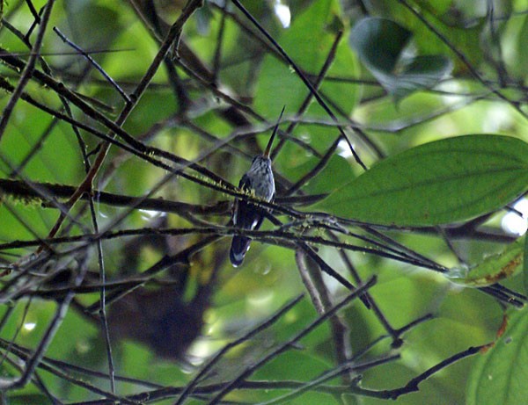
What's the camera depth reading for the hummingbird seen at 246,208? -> 74.0 centimetres
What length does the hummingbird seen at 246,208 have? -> 11.3 centimetres
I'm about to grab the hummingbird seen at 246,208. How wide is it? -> 2.3 centimetres
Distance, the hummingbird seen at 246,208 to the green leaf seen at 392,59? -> 15.1 centimetres
